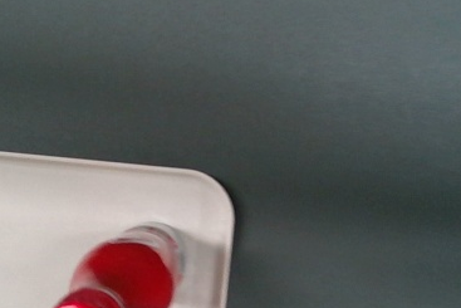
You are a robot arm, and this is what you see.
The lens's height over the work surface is 35.1 cm.
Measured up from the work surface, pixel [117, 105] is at 0.0 cm.
